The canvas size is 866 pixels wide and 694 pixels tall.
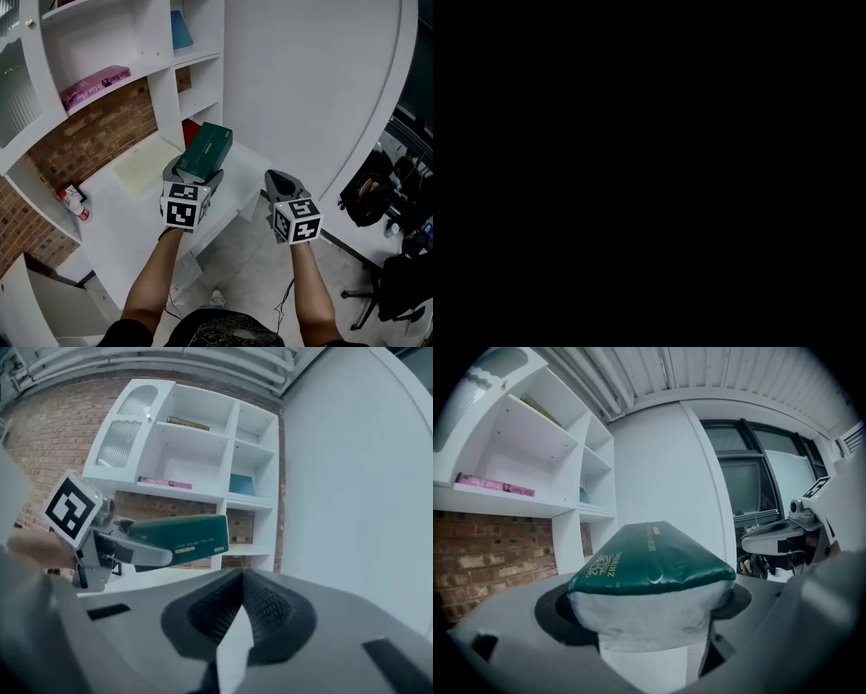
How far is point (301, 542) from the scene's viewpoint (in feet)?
2.665

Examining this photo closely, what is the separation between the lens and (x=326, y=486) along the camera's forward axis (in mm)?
607

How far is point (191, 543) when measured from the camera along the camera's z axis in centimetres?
19.9

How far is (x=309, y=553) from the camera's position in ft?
2.365

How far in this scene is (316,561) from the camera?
0.669 metres

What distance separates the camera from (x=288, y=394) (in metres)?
0.900

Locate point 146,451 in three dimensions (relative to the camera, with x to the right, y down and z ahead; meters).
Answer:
(-0.347, -0.318, 0.535)

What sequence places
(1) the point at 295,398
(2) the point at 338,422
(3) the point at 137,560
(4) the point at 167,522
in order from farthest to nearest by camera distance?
(1) the point at 295,398 → (2) the point at 338,422 → (4) the point at 167,522 → (3) the point at 137,560

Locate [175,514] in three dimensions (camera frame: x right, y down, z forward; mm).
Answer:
(-276, -36, 848)

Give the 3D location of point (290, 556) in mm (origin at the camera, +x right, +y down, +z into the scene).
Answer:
(579, 305, 898)

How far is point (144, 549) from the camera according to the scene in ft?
0.508

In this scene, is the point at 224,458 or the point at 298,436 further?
the point at 298,436

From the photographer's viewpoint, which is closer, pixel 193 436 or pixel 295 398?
pixel 193 436

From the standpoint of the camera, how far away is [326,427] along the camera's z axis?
1.788 ft

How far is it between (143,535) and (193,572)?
2.371 feet

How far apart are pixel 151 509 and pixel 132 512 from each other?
131 millimetres

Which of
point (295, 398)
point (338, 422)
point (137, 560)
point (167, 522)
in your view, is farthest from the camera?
point (295, 398)

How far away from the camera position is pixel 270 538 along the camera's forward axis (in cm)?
63.6

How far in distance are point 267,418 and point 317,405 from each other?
51.7 centimetres

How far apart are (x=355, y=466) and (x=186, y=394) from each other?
3.607ft

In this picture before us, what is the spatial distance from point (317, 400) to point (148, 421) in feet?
4.100

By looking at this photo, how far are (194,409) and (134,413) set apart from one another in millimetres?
420

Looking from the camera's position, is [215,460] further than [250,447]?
Yes
